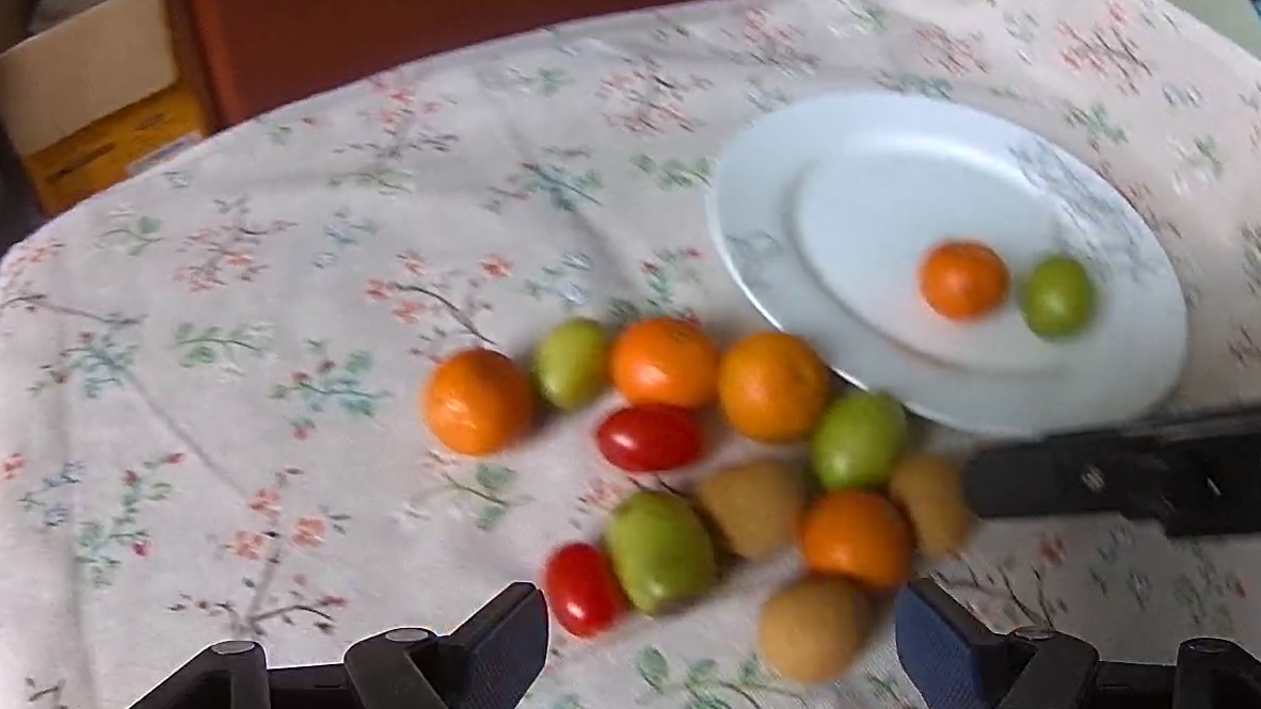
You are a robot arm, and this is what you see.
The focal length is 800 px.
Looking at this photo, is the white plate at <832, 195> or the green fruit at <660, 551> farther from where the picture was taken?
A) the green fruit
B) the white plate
B
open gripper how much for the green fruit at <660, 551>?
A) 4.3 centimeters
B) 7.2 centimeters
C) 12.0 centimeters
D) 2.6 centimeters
D
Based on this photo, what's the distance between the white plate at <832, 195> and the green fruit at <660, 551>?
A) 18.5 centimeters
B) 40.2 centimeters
A
